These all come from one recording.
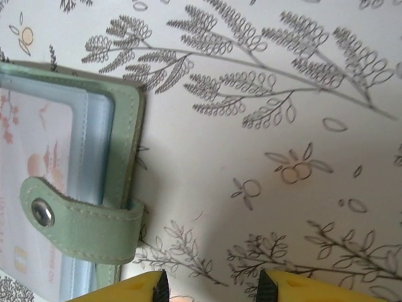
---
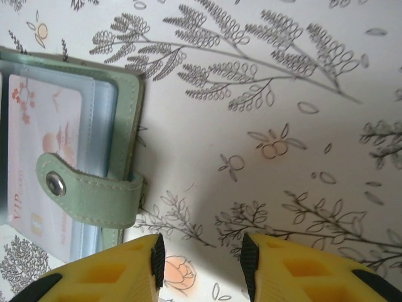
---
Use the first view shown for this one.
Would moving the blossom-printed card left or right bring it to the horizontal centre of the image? right
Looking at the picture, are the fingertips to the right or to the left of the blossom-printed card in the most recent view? right
